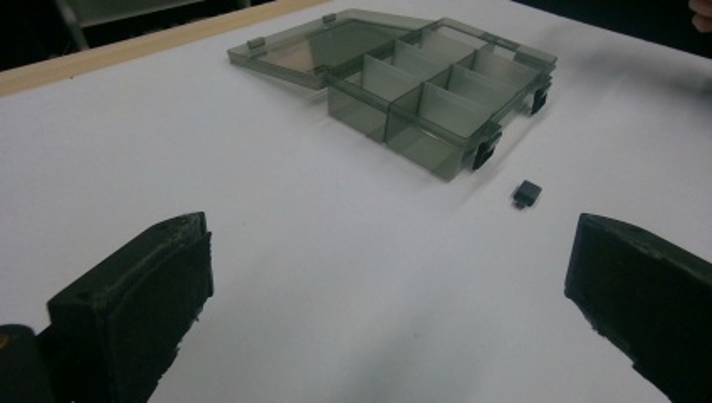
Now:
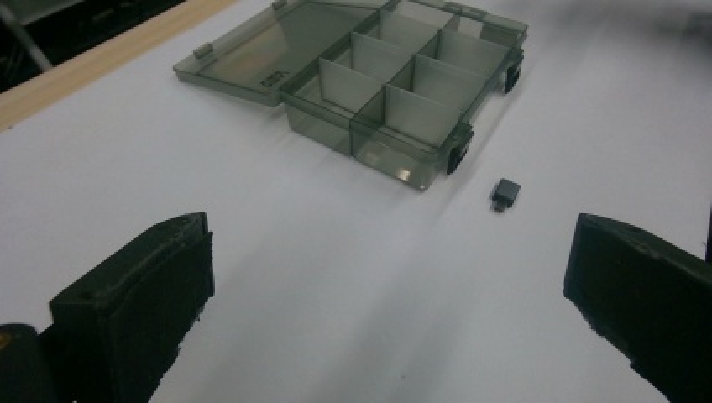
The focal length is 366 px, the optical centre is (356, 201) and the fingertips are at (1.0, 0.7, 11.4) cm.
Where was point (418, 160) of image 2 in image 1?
[450, 143]
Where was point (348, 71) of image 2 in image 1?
[390, 67]
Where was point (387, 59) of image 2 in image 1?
[425, 67]
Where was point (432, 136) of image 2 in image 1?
[462, 132]
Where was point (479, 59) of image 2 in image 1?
[510, 78]
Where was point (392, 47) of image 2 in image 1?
[431, 56]
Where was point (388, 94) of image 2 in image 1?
[425, 91]
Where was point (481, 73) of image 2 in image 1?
[512, 85]
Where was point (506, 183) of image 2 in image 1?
[528, 184]
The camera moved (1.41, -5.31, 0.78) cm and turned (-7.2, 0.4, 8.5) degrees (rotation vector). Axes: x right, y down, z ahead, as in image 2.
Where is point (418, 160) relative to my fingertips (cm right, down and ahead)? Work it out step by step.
In image 1: (450, 143)
Lens distortion: small
With the camera's turn undone = (450, 143) rotated by (7.2, -0.4, -8.5) degrees = (437, 81)
Disparity in y = 81 − 160 = -79 px
Pixels from centre = 81 − 201 = -120 px
Depth = (focal length × move down − pixels from centre × move ahead) / disparity = (366 × (-5.31) − (-120) × 0.78) / (-79) = (-1943.46 − (-93.6)) / (-79) = -1849.86 / (-79) = 23.4 cm
Right of the camera = (x − centre x) × depth / focal length = (418 − 356) × 23.4 / 366 = 4.0 cm
Down from the camera = (y − centre y) × depth / focal length = (160 − 201) × 23.4 / 366 = -2.6 cm
From the fingertips = (right, down, depth) − fingertips = (4.0, -2.6, 23.4) − (1.0, 0.7, 11.4) = (3.0, -3.3, 12.0) cm
Between the fingers? no
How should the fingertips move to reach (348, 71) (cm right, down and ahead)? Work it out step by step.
In image 1: (390, 67)
Lens distortion: small
With the camera's turn undone = (390, 67) rotated by (7.2, -0.4, -8.5) degrees = (364, 9)
Disparity in y = 9 − 71 = -62 px
Pixels from centre = 9 − 201 = -192 px
Depth = (focal length × move down − pixels from centre × move ahead) / disparity = (366 × (-5.31) − (-192) × 0.78) / (-62) = (-1943.46 − (-149.76)) / (-62) = -1793.7 / (-62) = 28.9 cm
Right of the camera = (x − centre x) × depth / focal length = (348 − 356) × 28.9 / 366 = -0.6 cm
Down from the camera = (y − centre y) × depth / focal length = (71 − 201) × 28.9 / 366 = -10.3 cm
From the fingertips = (right, down, depth) − fingertips = (-0.6, -10.3, 28.9) − (1.0, 0.7, 11.4) = (-1.6, -11.0, 17.5) cm
Between the fingers? no
